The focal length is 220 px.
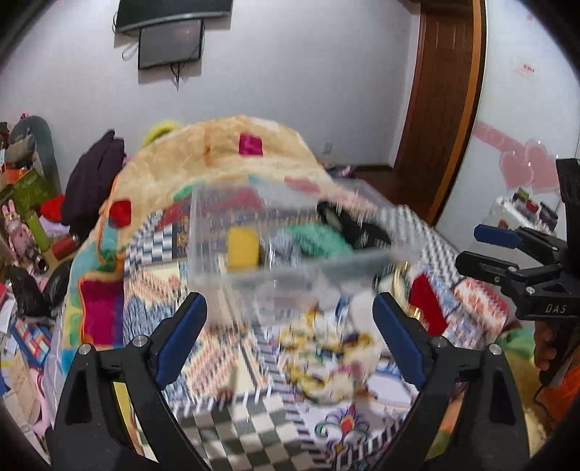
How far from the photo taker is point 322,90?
4.794 ft

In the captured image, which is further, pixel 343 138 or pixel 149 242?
pixel 343 138

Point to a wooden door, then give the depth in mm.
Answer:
(446, 101), 1348 mm

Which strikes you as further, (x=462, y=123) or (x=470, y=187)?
(x=470, y=187)

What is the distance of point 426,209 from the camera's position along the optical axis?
1.76 metres

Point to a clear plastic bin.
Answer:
[290,286]

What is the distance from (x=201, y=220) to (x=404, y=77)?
2365mm

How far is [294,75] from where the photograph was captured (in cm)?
130.6

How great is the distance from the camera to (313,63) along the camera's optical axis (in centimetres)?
128.5

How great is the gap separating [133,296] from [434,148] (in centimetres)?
226.9

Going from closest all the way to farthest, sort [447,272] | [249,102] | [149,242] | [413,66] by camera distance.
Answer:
[149,242] < [447,272] < [249,102] < [413,66]

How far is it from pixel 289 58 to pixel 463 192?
4.721ft

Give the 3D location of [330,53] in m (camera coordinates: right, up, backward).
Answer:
(0.302, 1.374, -1.268)

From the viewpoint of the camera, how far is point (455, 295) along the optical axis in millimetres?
265

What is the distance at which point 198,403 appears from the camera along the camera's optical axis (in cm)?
13.1

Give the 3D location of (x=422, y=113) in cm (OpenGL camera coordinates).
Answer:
(127.1, 116.6, -164.3)

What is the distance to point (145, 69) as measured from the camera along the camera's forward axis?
2.781 ft

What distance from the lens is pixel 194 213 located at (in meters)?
0.21

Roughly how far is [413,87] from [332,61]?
95.7cm
